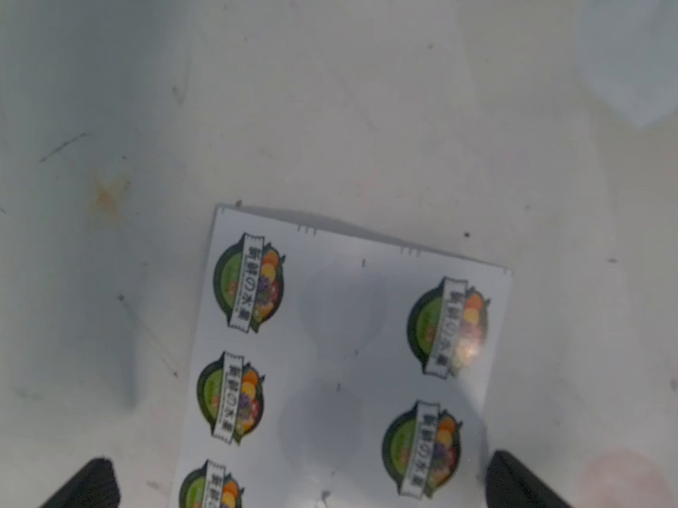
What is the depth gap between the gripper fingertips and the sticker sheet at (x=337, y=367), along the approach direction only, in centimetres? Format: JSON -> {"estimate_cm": 1.8}
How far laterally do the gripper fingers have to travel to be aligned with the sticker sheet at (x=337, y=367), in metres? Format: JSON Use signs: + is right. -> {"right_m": 0.012}
